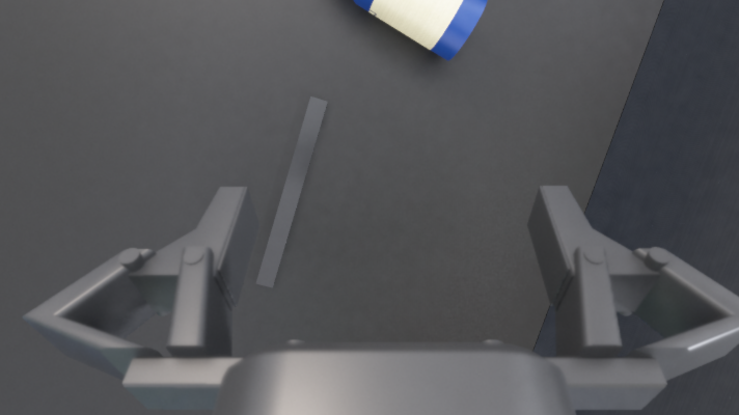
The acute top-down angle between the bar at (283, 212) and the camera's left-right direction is 73°.
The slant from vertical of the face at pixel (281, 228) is 90°.
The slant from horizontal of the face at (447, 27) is 29°.
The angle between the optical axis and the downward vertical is 12°.
